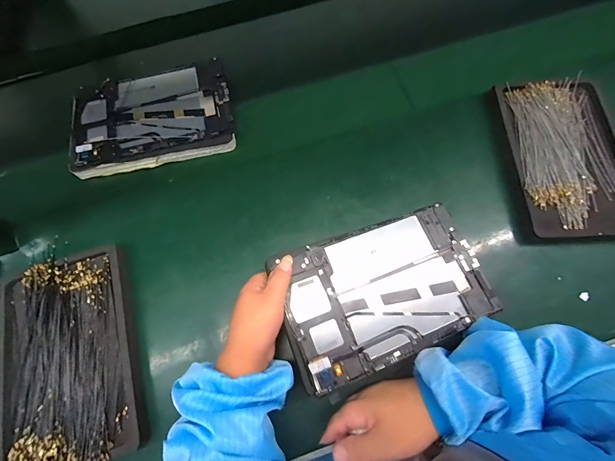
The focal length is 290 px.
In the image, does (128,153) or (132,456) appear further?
(128,153)

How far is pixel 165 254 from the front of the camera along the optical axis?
1.317 ft

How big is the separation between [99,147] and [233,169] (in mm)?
200

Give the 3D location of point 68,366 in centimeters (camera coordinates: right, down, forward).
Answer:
(-28.8, 16.5, 35.3)

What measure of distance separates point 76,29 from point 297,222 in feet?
2.602

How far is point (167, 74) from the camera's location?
480 millimetres

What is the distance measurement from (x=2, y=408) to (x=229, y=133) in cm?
43.7

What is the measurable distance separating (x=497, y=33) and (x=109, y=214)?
794 mm

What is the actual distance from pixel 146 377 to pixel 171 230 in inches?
7.41

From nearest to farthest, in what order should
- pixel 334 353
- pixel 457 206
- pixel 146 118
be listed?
pixel 334 353, pixel 457 206, pixel 146 118

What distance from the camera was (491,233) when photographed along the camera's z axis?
402 millimetres

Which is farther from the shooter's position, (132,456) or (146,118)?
(146,118)

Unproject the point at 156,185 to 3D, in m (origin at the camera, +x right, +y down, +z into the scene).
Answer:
(-0.229, -0.068, 0.441)

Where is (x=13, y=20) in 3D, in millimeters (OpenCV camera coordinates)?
(-571, -407, 567)

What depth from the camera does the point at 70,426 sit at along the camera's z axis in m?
0.329

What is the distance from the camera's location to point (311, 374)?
11.81 inches

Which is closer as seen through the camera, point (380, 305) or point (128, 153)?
point (380, 305)

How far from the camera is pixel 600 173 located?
400 mm

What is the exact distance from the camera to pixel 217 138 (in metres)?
0.441

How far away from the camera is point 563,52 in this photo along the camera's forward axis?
0.565 metres

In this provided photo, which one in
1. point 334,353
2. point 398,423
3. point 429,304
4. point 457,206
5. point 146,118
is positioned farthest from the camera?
point 146,118

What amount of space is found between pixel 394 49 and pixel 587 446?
0.759 metres

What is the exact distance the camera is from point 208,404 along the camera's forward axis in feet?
0.839
